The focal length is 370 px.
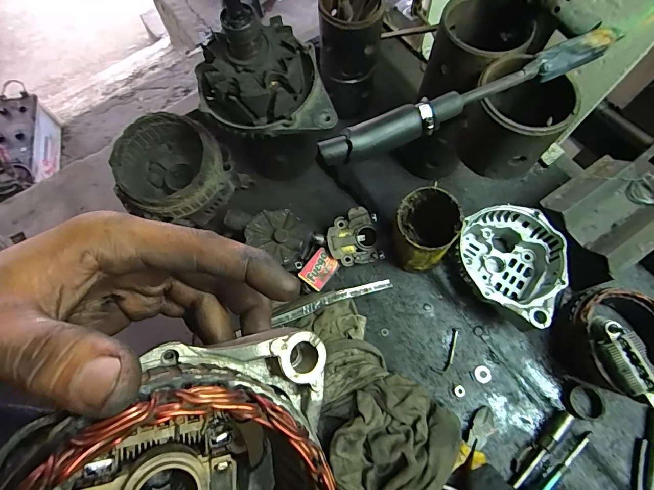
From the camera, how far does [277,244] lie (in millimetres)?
482

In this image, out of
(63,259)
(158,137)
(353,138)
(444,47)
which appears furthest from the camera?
(158,137)

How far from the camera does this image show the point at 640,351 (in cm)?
36.7

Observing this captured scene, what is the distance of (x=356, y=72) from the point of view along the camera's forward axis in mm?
514

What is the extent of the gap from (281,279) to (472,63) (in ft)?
1.025

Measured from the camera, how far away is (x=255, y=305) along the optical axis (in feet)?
0.665

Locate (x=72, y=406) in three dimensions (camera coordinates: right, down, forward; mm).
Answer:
(-77, 49, 112)

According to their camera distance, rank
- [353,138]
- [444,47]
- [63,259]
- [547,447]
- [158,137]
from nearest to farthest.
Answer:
[63,259], [353,138], [444,47], [547,447], [158,137]

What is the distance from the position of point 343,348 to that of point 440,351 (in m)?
0.125

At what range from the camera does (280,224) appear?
1.629ft

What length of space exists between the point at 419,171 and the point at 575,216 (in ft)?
0.676

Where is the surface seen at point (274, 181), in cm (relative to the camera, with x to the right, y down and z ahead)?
(-8.1, -9.8, 57.8)

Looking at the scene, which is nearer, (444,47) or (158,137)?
(444,47)

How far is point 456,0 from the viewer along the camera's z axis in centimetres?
37.4

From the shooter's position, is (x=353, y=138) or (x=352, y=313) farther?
(x=352, y=313)

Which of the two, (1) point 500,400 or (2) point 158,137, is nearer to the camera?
(1) point 500,400

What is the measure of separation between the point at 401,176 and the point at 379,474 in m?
0.390

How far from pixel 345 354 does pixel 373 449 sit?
11.2 cm

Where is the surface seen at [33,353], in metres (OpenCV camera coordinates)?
(-0.092, 0.034, 0.116)

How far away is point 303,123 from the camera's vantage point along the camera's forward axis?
0.414 m

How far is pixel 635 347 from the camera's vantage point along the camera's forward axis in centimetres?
36.7

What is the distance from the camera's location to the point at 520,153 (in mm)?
345

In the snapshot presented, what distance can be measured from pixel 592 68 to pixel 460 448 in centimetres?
59.6
